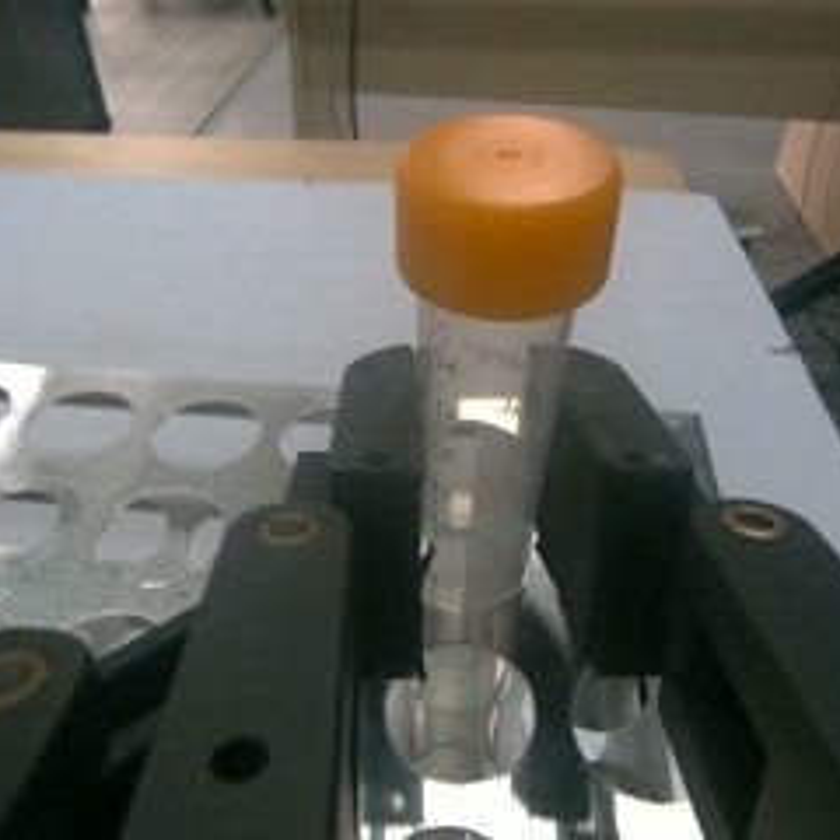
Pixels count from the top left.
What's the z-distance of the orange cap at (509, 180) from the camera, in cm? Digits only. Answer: 5.9
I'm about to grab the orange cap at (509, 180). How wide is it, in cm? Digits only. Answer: 1.8
